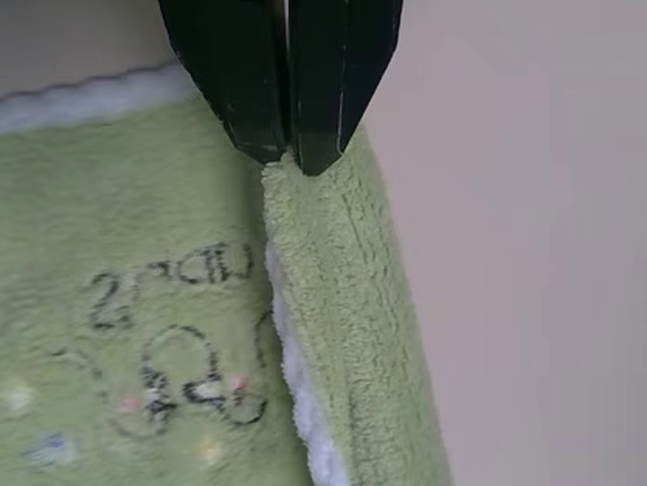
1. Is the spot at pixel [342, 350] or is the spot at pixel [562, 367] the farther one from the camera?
The spot at pixel [562, 367] is the more distant one.
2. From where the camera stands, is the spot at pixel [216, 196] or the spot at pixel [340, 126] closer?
Going with the spot at pixel [340, 126].
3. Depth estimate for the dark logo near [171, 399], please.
Approximately 13.9 centimeters.
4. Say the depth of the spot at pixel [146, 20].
It's roughly 14.0 centimeters from the lens.
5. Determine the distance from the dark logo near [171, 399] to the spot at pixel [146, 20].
I get 8.6 centimeters.
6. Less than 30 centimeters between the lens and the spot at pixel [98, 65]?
Yep.
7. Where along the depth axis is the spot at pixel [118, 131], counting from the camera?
Maybe 13.2 centimeters.
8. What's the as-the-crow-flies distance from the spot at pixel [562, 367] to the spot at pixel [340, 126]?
Straight line: 10.0 centimeters.
